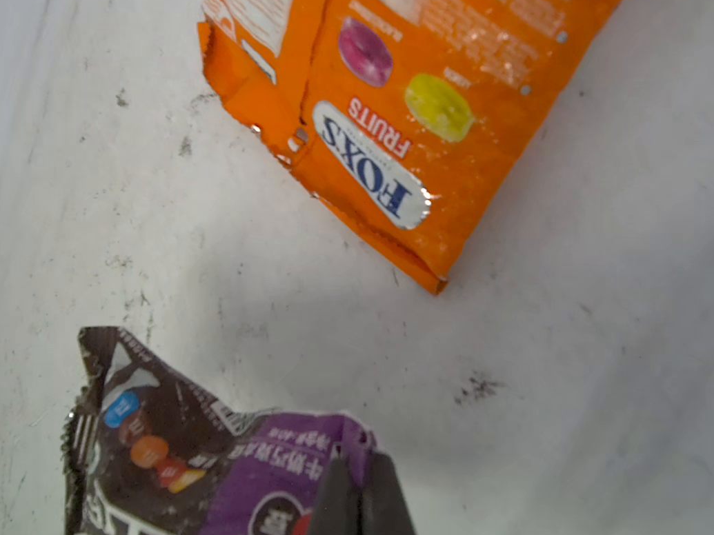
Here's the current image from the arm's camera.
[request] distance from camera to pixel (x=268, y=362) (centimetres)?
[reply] 17 centimetres
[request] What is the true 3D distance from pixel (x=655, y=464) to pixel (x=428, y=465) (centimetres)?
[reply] 5 centimetres
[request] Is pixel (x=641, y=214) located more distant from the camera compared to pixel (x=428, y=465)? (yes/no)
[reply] No
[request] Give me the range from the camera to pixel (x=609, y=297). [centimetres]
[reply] 11 centimetres
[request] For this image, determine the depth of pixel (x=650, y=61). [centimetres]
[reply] 10 centimetres
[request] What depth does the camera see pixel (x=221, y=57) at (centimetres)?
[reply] 16 centimetres
